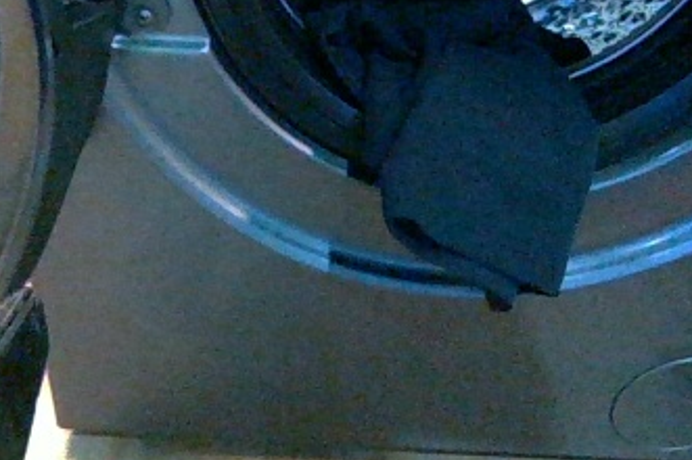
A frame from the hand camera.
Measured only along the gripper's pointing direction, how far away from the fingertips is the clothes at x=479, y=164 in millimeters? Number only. 367
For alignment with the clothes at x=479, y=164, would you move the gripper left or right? right
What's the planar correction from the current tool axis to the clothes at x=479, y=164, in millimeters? 102 right, 189 down
